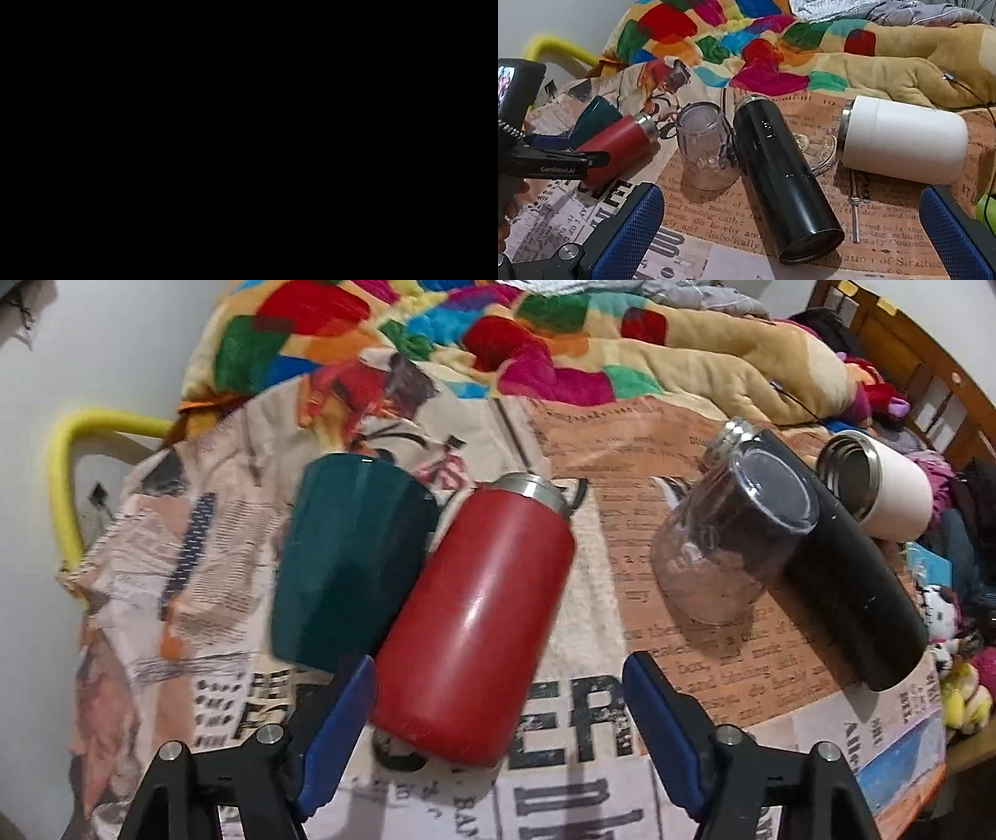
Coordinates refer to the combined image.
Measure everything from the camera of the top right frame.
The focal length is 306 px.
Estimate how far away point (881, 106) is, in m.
0.310
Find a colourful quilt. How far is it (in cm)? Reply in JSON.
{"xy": [798, 43], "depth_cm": 80.6}
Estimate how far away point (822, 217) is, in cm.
24.2
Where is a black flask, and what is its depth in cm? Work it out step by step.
Pixel: (786, 176)
Edge pixels: (754, 194), (808, 165)
Size in the image = sqrt((808 - 754)**2 + (194 - 165)**2) = 61 px
Physical size ~ 5.9 cm
Depth = focal length * physical size / size in the image = 306 * 5.9 / 61 = 29.6 cm
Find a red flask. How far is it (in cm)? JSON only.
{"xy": [616, 144], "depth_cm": 34.4}
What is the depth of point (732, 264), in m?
0.264
